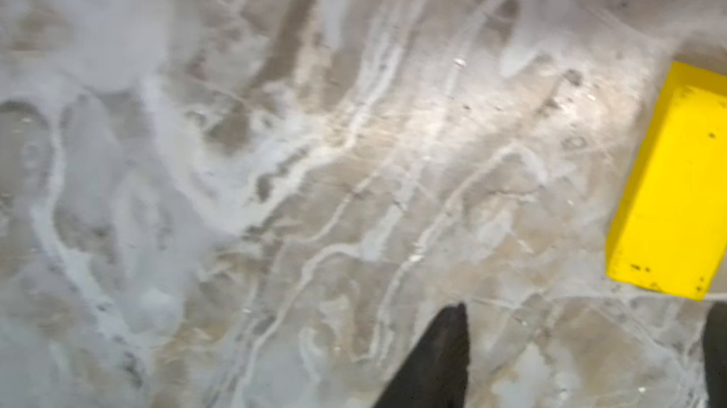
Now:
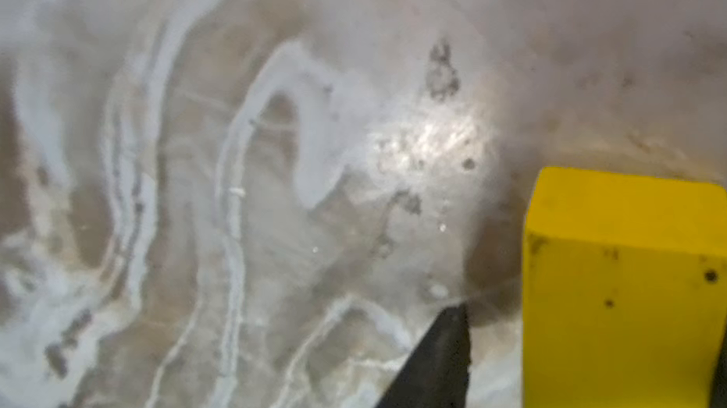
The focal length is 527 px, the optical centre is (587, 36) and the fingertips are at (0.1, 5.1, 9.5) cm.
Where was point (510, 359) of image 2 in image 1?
[611, 194]
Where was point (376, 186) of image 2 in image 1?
[556, 65]
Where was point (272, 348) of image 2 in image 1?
[443, 182]
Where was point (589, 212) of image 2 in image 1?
[707, 80]
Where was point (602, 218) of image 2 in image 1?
[715, 84]
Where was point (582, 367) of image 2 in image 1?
[682, 177]
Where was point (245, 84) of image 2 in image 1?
out of view
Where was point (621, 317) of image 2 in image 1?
[716, 144]
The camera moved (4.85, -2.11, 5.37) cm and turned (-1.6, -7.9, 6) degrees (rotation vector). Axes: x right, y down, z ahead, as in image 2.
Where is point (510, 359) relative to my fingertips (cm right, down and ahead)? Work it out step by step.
Same point in image 1: (611, 194)
Lens distortion: small
Corrected for the turn = (611, 194) rotated by (1.6, 7.9, -6) degrees = (700, 174)
Parallax in x = 700 - 510 = 190 px
Pixels from centre = 700 - 587 = 113 px
Depth = (focal length * move right - pixels from centre * move ahead) / parallax = (527 * 4.85 - 113 * 5.37) / 190 = (2555.95 - 606.81) / 190 = 1949.14 / 190 = 10.3 cm
Right of the camera ≈ -1.5 cm
Down from the camera ≈ 5.9 cm
From the fingertips = (right, down, depth) - fingertips = (-1.5, 5.9, 10.3) - (0.1, 5.1, 9.5) = (-1.6, 0.8, 0.8) cm
Between the fingers? maybe
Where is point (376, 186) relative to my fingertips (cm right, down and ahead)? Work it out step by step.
Same point in image 1: (556, 65)
Lens distortion: small
Corrected for the turn = (556, 65) rotated by (1.6, 7.9, -6) degrees = (631, 50)
Parallax in x = 631 - 376 = 255 px
Pixels from centre = 631 - 587 = 44 px
Depth = (focal length * move right - pixels from centre * move ahead) / parallax = (527 * 4.85 - 44 * 5.37) / 255 = (2555.95 - 236.28) / 255 = 2319.67 / 255 = 9.1 cm
Right of the camera ≈ -3.7 cm
Down from the camera ≈ 2.4 cm
From the fingertips = (right, down, depth) - fingertips = (-3.7, 2.4, 9.1) - (0.1, 5.1, 9.5) = (-3.8, -2.7, -0.4) cm
Between the fingers? no
